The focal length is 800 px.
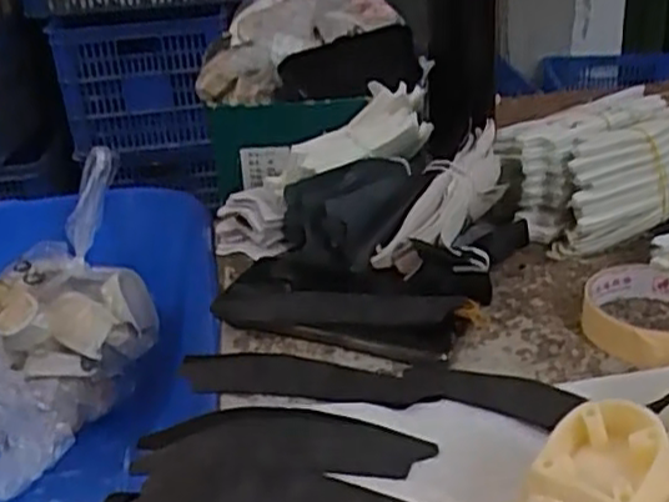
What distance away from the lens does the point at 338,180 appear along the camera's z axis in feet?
1.902

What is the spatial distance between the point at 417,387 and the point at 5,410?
456 mm

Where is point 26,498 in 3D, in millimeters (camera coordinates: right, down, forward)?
(-284, 229, 754)

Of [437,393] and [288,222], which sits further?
[288,222]

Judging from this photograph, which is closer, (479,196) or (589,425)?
(589,425)

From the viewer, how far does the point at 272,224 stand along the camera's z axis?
2.008 feet

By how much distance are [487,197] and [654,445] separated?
1.039 feet

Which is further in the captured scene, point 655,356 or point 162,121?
point 162,121

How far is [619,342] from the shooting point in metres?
0.475

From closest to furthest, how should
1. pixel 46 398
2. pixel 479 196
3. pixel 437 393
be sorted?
pixel 437 393 → pixel 479 196 → pixel 46 398

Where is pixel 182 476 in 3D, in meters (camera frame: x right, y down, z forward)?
(-0.076, 0.112, 0.404)

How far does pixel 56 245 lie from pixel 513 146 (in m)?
0.464

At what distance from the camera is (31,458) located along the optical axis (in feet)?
2.393

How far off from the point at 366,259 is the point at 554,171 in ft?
0.550

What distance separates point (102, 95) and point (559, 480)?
1618 millimetres

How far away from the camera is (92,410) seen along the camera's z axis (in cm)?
81.3

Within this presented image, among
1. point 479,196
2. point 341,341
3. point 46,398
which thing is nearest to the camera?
point 341,341

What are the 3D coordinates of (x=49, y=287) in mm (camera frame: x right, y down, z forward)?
(-282, 36, 807)

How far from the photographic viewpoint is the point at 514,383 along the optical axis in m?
0.452

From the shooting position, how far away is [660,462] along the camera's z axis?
1.020 feet

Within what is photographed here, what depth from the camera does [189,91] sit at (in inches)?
68.41

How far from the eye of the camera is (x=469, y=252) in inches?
21.96

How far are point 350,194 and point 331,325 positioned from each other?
113 millimetres
